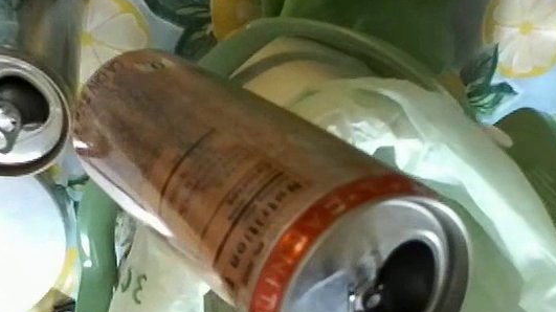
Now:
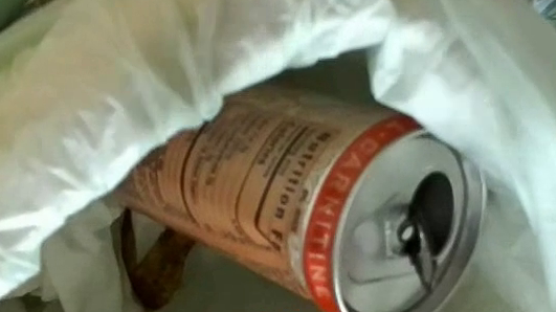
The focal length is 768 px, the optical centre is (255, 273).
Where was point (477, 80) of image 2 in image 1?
[444, 163]
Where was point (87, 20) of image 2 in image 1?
hidden
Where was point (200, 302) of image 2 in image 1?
hidden
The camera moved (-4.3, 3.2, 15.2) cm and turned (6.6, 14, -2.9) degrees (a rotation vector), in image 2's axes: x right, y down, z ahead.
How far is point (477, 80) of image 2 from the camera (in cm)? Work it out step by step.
In image 1: (444, 163)
Lens distortion: small
With the camera's turn undone = (444, 163) rotated by (-6.6, -14, 2.9) degrees = (255, 259)
Disparity in x = 255 - 477 = -222 px
Pixels from centre = 255 - 255 = 0 px
Depth = (focal length × move right - pixels from centre × move ahead) / disparity = (768 × (-4.3) - 0 × 15.2) / (-222) = (-3302.4 - 0) / (-222) = -3302.4 / (-222) = 14.9 cm
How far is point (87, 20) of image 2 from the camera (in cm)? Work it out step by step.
In image 1: hidden, so can't triangulate
Estimated depth ≈ 13.5 cm
